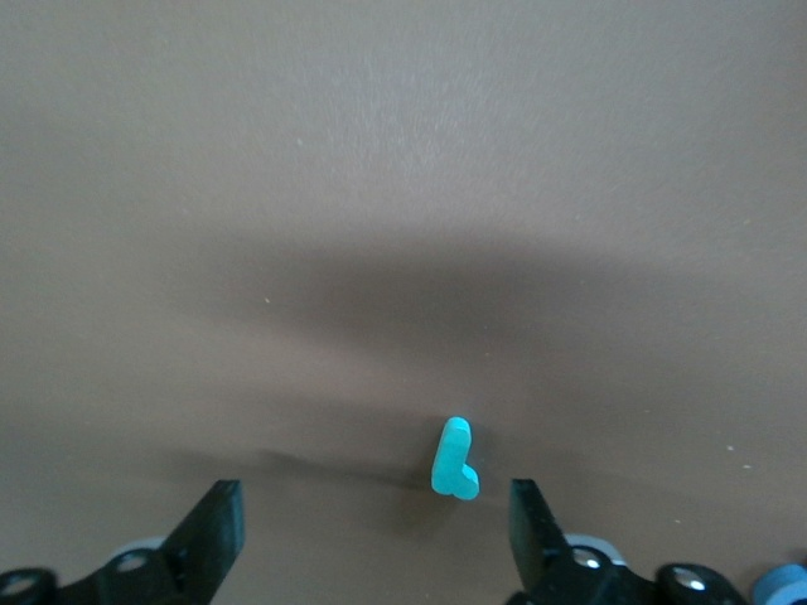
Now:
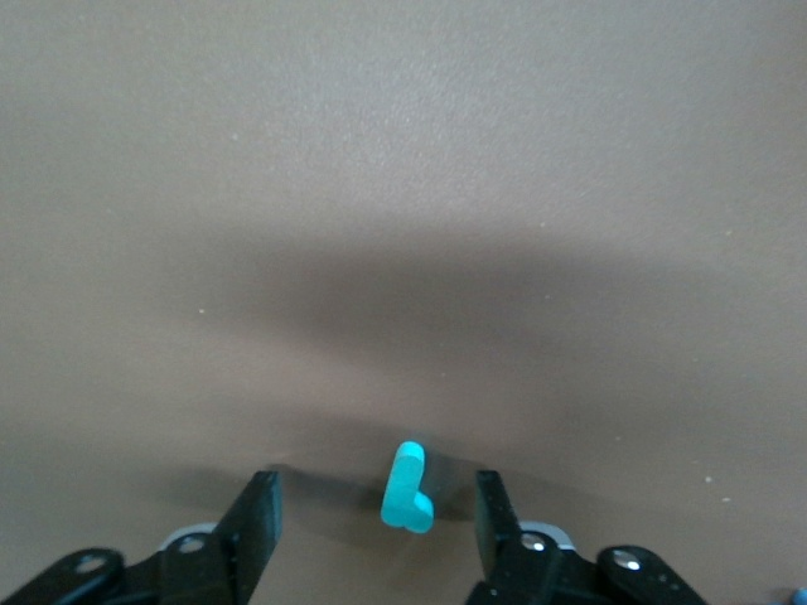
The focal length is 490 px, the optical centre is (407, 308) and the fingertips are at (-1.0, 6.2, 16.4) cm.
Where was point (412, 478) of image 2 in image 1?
[459, 451]
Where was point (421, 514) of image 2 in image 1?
[468, 483]
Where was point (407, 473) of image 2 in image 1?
[455, 446]
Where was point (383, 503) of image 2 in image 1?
[433, 472]
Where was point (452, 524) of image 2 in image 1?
[496, 494]
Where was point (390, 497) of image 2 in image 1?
[439, 467]
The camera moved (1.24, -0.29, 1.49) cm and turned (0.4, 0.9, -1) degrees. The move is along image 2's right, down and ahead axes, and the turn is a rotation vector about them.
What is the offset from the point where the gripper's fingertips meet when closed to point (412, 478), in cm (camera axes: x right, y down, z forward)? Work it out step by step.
In image 1: (459, 451)
Lens distortion: small
With the camera's turn undone = (459, 451) rotated by (-0.4, -0.9, 1) degrees = (449, 455)
Disparity in x = 449 - 412 = 37 px
Pixels from centre = 449 - 407 = 42 px
Depth = (focal length · move right - pixels from centre · move ahead) / disparity = (490 · 1.24 - 42 · 1.49) / 37 = (607.6 - 62.58) / 37 = 545.02 / 37 = 14.7 cm
Right of the camera = (x - centre x) · depth / focal length = (412 - 407) · 14.7 / 490 = 0.1 cm
Down from the camera = (y - centre y) · depth / focal length = (478 - 308) · 14.7 / 490 = 5.1 cm
From the fingertips = (right, down, depth) - fingertips = (0.1, 5.1, 14.7) - (-1.0, 6.2, 16.4) = (1.1, -1.1, -1.7) cm
Between the fingers? maybe
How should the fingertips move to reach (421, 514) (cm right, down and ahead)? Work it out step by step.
In image 1: (468, 483)
Lens distortion: small
With the camera's turn undone = (468, 483) rotated by (-0.4, -0.9, 1) degrees = (457, 488)
Disparity in x = 457 - 421 = 36 px
Pixels from centre = 457 - 407 = 50 px
Depth = (focal length · move right - pixels from centre · move ahead) / disparity = (490 · 1.24 - 50 · 1.49) / 36 = (607.6 - 74.5) / 36 = 533.1 / 36 = 14.8 cm
Right of the camera = (x - centre x) · depth / focal length = (421 - 407) · 14.8 / 490 = 0.4 cm
Down from the camera = (y - centre y) · depth / focal length = (514 - 308) · 14.8 / 490 = 6.2 cm
From the fingertips = (right, down, depth) - fingertips = (0.4, 6.2, 14.8) - (-1.0, 6.2, 16.4) = (1.4, 0.0, -1.6) cm
Between the fingers? yes
